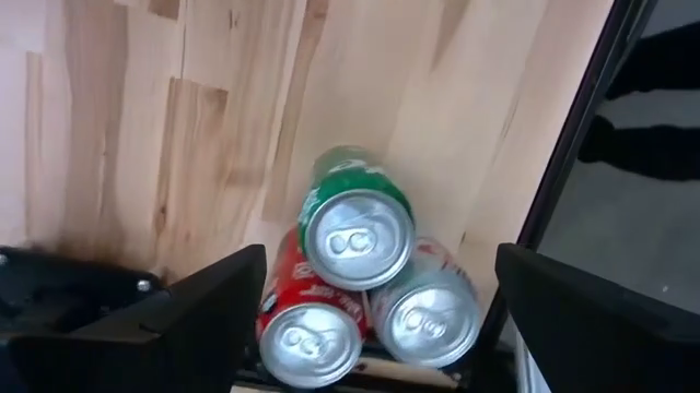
- TCP delta to the red can: Left by 3.2 cm, then down by 7.1 cm, then forward by 6.4 cm.
